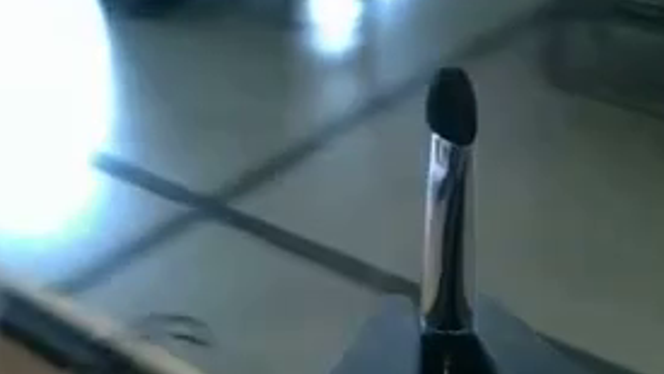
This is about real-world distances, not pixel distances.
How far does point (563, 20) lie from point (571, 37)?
35.3cm

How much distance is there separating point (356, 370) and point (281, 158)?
7.692 ft

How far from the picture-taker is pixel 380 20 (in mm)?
3508

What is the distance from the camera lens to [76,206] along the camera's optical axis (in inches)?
85.47

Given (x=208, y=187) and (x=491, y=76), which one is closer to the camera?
(x=208, y=187)

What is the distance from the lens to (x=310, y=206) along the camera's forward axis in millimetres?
2185

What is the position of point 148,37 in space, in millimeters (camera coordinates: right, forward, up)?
(-741, 3255, 607)

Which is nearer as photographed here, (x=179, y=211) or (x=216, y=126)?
(x=179, y=211)

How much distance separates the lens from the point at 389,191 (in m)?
2.254

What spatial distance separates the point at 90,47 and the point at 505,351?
326.8 cm

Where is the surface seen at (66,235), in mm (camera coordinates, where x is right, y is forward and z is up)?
(-676, 2046, -124)

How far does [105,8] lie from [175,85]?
2.917 feet

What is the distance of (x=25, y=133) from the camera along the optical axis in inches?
98.76

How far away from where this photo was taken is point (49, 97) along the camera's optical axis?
2.735 meters

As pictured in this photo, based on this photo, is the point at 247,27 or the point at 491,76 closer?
the point at 491,76

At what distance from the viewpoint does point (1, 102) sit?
270.6 centimetres

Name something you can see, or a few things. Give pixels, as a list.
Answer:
- thin black-handled brush (450,211)

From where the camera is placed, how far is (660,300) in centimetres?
183.7
